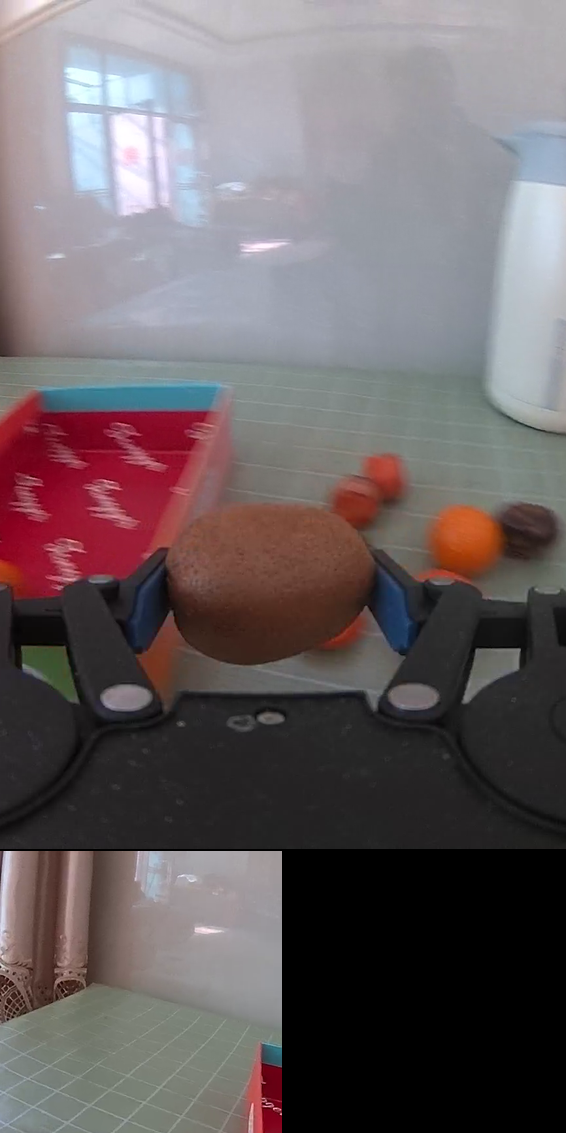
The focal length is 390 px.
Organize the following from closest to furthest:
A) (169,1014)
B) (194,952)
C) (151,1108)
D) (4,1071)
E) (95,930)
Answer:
(151,1108), (4,1071), (169,1014), (194,952), (95,930)

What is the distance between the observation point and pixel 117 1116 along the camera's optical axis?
31.5cm

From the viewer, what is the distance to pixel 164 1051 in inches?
17.81

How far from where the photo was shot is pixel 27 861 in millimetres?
613

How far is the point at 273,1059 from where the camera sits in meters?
0.366

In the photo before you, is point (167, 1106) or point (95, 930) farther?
point (95, 930)

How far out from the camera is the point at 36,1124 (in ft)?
0.948

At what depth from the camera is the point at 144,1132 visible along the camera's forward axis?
0.297m

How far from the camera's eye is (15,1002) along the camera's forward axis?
0.657 meters

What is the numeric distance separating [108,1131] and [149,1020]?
26.6 cm

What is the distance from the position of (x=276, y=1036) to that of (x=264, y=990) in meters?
0.092

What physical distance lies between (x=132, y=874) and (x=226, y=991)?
0.269 m

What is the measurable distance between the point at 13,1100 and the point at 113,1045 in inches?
6.22

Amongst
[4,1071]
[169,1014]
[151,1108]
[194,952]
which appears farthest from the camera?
[194,952]

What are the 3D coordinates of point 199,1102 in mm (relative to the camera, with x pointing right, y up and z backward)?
(55, -103, -352)

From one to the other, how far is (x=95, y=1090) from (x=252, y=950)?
37.4cm

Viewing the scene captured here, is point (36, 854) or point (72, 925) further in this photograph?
point (72, 925)

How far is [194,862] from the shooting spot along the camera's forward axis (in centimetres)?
62.6

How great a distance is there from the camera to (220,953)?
2.075 ft

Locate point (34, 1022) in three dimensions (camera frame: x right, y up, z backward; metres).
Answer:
(-0.138, -0.037, -0.492)

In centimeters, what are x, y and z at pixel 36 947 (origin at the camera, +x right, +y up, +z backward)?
(-18.9, 8.3, -68.4)

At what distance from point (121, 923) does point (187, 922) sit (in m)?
0.130

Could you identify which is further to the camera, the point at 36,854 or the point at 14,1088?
the point at 36,854
